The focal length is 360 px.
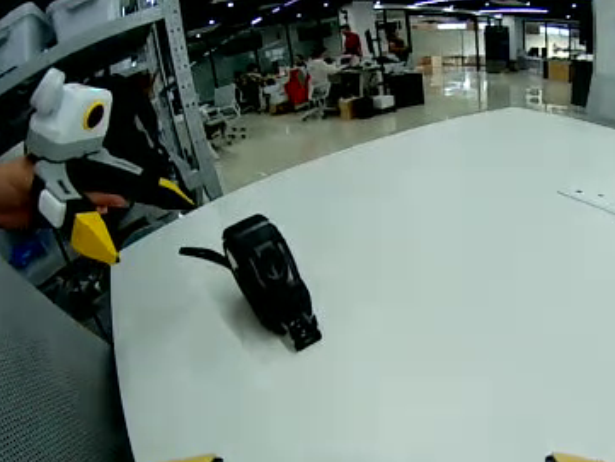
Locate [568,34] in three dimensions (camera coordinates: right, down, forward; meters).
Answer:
(3.871, -3.484, 4.105)

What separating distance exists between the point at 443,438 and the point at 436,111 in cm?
418.0

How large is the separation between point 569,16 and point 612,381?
6.713 metres

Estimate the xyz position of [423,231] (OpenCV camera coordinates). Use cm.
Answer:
(12.8, -0.2, 38.8)

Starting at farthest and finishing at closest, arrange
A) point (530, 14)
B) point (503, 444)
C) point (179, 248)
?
1. point (530, 14)
2. point (179, 248)
3. point (503, 444)

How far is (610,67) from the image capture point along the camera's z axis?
3453mm

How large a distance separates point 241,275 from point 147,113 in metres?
0.981

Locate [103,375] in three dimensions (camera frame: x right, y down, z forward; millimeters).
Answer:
(-213, 129, 298)

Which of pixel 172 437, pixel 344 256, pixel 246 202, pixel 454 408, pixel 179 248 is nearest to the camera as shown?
pixel 454 408

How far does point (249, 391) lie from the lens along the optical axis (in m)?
0.247

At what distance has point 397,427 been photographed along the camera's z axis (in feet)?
0.625

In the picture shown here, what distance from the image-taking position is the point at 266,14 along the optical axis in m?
5.411

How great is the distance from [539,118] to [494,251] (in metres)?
0.741

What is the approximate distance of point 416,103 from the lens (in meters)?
4.273

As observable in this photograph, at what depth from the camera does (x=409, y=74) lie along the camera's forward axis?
4.147 metres

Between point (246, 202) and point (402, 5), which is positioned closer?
point (246, 202)

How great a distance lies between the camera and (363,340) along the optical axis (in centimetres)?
26.4

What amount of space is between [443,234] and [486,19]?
20.801 ft

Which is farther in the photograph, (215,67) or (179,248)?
(215,67)

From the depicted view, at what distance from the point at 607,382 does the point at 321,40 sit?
644.7 centimetres

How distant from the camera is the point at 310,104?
4904 mm

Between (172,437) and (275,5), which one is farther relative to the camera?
(275,5)

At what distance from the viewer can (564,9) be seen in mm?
4036
